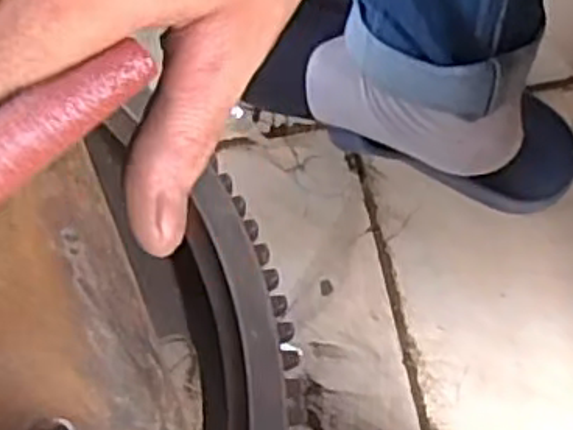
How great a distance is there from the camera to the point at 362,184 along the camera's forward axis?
0.652 metres

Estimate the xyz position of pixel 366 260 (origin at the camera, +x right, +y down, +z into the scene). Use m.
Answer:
(0.057, 0.033, 0.631)

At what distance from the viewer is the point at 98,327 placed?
0.626 feet

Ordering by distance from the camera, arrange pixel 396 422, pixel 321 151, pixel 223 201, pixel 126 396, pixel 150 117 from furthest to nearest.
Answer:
1. pixel 321 151
2. pixel 396 422
3. pixel 223 201
4. pixel 150 117
5. pixel 126 396

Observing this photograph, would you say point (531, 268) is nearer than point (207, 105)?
No

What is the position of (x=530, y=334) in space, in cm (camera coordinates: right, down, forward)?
(16.9, 8.3, 61.8)

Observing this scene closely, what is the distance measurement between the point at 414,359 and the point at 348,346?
47 mm

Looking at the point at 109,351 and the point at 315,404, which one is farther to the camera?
the point at 315,404

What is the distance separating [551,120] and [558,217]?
78mm

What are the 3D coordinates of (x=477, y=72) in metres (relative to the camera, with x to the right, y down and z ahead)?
(0.106, -0.079, 0.503)

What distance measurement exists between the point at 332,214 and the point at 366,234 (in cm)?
2.9

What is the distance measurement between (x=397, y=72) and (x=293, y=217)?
0.515 feet

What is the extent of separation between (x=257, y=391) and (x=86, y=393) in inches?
3.13

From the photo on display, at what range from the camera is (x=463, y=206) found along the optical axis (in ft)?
2.117

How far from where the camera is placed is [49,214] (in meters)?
0.201

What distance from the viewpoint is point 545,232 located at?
0.643 meters

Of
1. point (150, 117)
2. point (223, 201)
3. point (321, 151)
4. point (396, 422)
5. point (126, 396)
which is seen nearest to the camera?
point (126, 396)

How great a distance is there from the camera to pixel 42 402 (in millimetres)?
186

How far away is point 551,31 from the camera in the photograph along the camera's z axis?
69.3 cm

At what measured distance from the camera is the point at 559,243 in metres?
0.641

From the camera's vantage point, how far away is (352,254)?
632 millimetres

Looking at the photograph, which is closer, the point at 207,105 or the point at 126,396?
the point at 126,396
